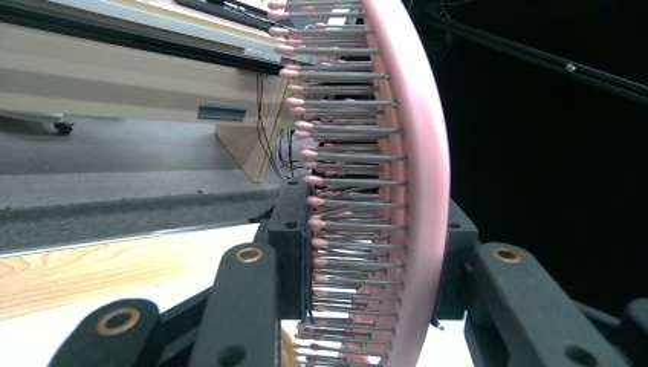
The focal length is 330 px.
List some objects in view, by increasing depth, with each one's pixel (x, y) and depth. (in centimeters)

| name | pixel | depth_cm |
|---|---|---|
| beige desk | [45, 295] | 32.0 |
| beige desk | [40, 71] | 103.7 |

